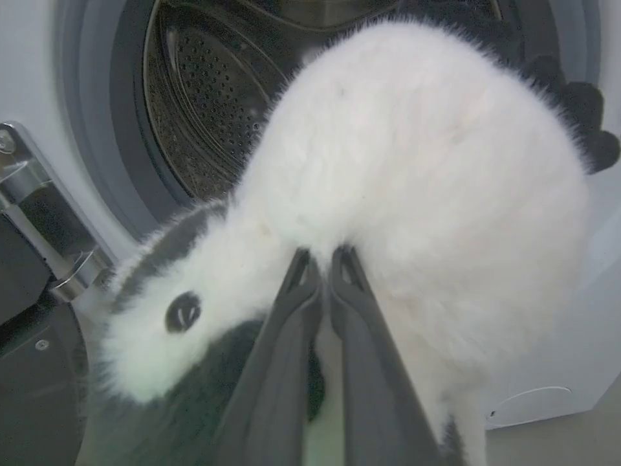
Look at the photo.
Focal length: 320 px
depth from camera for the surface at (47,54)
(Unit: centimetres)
18

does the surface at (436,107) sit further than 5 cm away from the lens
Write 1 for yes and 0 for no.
1

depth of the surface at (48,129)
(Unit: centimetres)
20

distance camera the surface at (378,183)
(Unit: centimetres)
10

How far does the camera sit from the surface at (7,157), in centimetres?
21

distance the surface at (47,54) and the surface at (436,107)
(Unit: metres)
0.21

